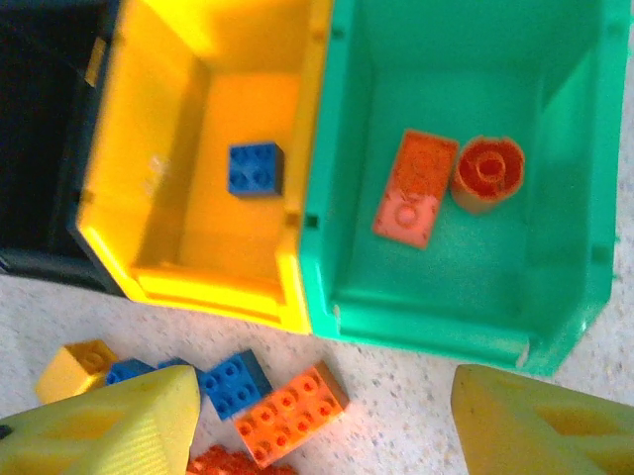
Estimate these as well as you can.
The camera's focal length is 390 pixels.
Which way the orange lego at column 300, row 408 moves to reach the yellow brick at column 77, row 370, left or right in the image: left.
For the blue lego at column 236, row 383 to get to the yellow brick at column 77, row 370, it must be dragged across the image to the left.
The gripper backs away from the blue brick at column 124, row 370 by moving to the right.
